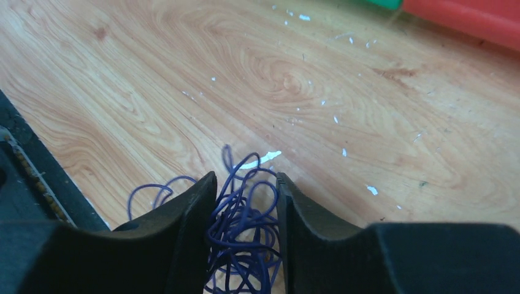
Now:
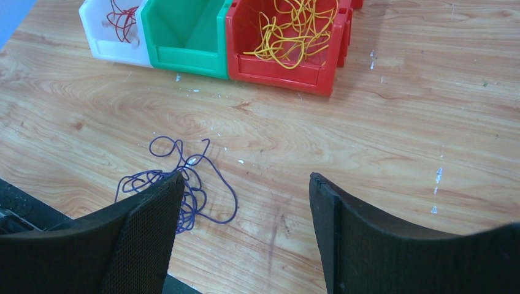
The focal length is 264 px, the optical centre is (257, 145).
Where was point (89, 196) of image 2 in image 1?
[98, 154]
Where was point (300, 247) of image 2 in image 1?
out of view
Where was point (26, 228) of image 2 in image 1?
[18, 170]
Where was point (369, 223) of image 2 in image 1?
on the gripper
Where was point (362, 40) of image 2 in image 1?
out of view
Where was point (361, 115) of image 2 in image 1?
out of view
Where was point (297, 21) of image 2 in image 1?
out of view
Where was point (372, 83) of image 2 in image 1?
out of view
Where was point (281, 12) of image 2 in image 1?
out of view
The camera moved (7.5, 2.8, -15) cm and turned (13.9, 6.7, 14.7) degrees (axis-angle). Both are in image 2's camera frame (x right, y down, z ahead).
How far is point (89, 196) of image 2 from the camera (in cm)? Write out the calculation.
Match in image 1: (98, 154)
Lens distortion: small
Without the rotation = (98, 154) rotated by (-13.9, -6.7, -14.7) degrees = (59, 275)
Parallax in y = 275 − 196 = 79 px
Pixels from centre = 275 − 145 = 130 px
Depth = (focal length × move down − pixels from centre × move ahead) ÷ parallax = (264 × 2.8 − 130 × (-15)) ÷ 79 = (739.2 − (-1950)) ÷ 79 = 2689.2 ÷ 79 = 34.0 cm
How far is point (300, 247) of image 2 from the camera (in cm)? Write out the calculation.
Match in image 1: out of view, so can't triangulate
Depth by eye ≈ 24.6 cm
